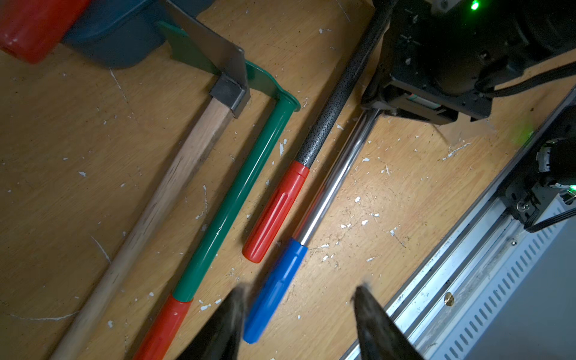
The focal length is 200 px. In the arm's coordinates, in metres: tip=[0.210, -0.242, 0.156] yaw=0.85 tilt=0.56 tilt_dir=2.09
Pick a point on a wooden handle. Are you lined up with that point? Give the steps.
Wooden handle: pixel (174, 174)
Spot straight below the gripper: (269, 237)
Gap right in the image ≈ -0.097 m
Gap up in the image ≈ 0.063 m
Image right, in the arm's axes = (cos(yaw), sin(yaw)) = (cos(0.85), sin(0.85)) = (0.660, 0.751)
Image up, in the arm's axes = (-sin(yaw), cos(yaw)) = (-0.751, 0.660)
Move = gap right × image right + gap up × image up = -0.097 × (0.660, 0.751) + 0.063 × (-0.751, 0.660) = (-0.111, -0.031) m
New position = tip + move = (0.210, -0.242) + (-0.111, -0.031) = (0.099, -0.273) m
Distance to move = √((-0.111)² + (-0.031)²) = 0.115 m
Lined up (within 0.02 m)? 0.115 ≥ 0.02, so no
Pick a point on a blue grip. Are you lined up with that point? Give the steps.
Blue grip: pixel (277, 281)
Spot straight below the gripper: (269, 237)
Gap right in the image ≈ 0.008 m
Gap up in the image ≈ -0.044 m
Image right, in the arm's axes = (cos(yaw), sin(yaw)) = (cos(0.85), sin(0.85)) = (0.660, 0.751)
Image up, in the arm's axes = (-sin(yaw), cos(yaw)) = (-0.751, 0.660)
Move = gap right × image right + gap up × image up = 0.008 × (0.660, 0.751) + (-0.044) × (-0.751, 0.660) = (0.038, -0.023) m
New position = tip + move = (0.210, -0.242) + (0.038, -0.023) = (0.248, -0.265) m
Distance to move = √(0.038² + (-0.023)²) = 0.044 m
Lined up (within 0.02 m)? 0.044 ≥ 0.02, so no
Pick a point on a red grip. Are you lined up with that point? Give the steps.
Red grip: pixel (276, 213)
Spot straight below the gripper: (269, 237)
Gap right in the image ≈ 0.007 m
Gap up in the image ≈ 0.024 m
Image right, in the arm's axes = (cos(yaw), sin(yaw)) = (cos(0.85), sin(0.85)) = (0.660, 0.751)
Image up, in the arm's axes = (-sin(yaw), cos(yaw)) = (-0.751, 0.660)
Move = gap right × image right + gap up × image up = 0.007 × (0.660, 0.751) + 0.024 × (-0.751, 0.660) = (-0.013, 0.021) m
New position = tip + move = (0.210, -0.242) + (-0.013, 0.021) = (0.197, -0.221) m
Distance to move = √((-0.013)² + 0.021²) = 0.025 m
Lined up (within 0.02 m)? 0.025 ≥ 0.02, so no
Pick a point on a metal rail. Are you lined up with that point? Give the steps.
Metal rail: pixel (468, 281)
Spot straight below the gripper: (269, 237)
Gap right in the image ≈ 0.277 m
Gap up in the image ≈ -0.071 m
Image right, in the arm's axes = (cos(yaw), sin(yaw)) = (cos(0.85), sin(0.85)) = (0.660, 0.751)
Image up, in the arm's axes = (-sin(yaw), cos(yaw)) = (-0.751, 0.660)
Move = gap right × image right + gap up × image up = 0.277 × (0.660, 0.751) + (-0.071) × (-0.751, 0.660) = (0.236, 0.161) m
New position = tip + move = (0.210, -0.242) + (0.236, 0.161) = (0.446, -0.081) m
Distance to move = √(0.236² + 0.161²) = 0.286 m
Lined up (within 0.02 m)? 0.286 ≥ 0.02, so no
